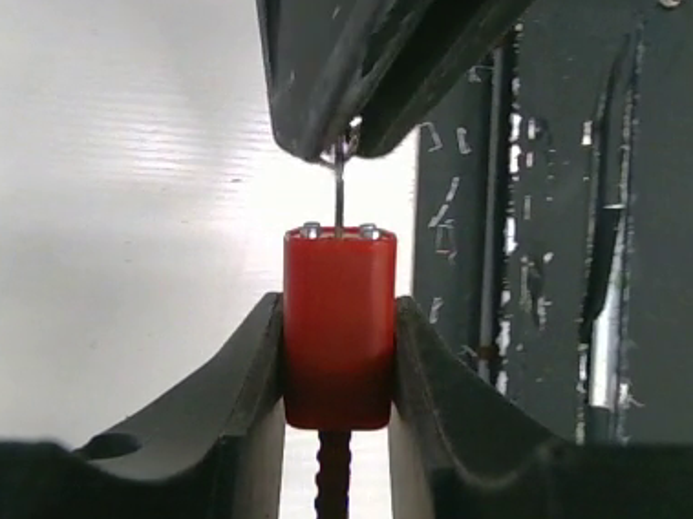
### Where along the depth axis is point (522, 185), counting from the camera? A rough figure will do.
32 centimetres

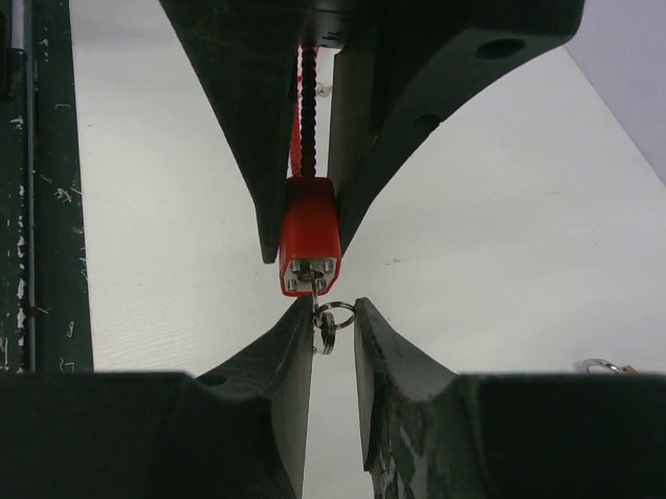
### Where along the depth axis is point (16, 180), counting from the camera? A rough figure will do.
35 centimetres

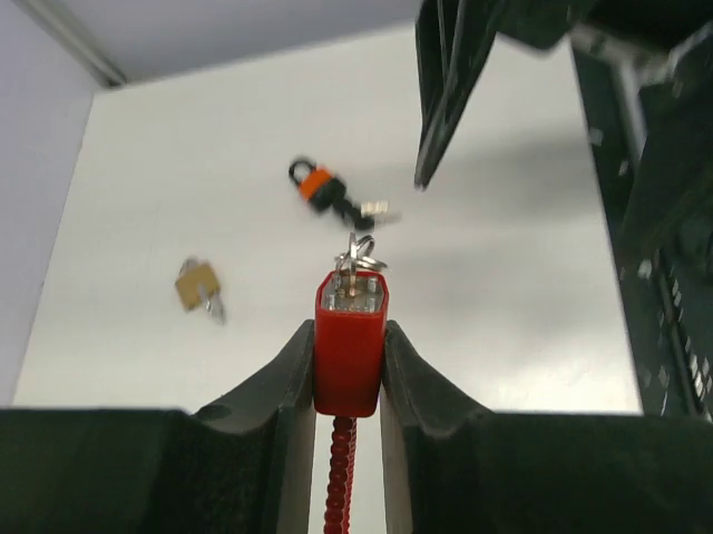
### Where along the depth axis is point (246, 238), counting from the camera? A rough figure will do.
52 centimetres

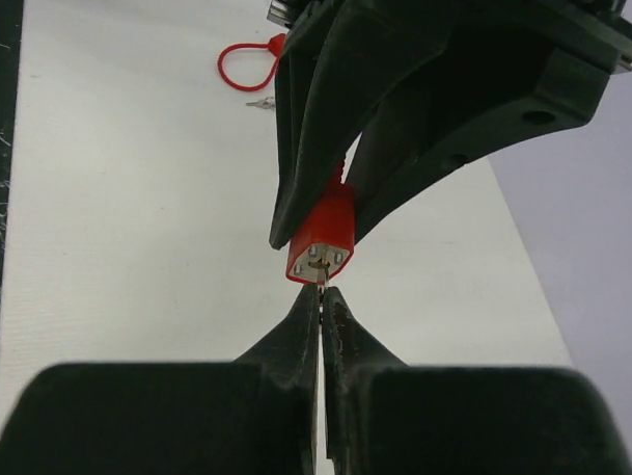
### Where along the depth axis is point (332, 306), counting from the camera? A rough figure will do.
12 centimetres

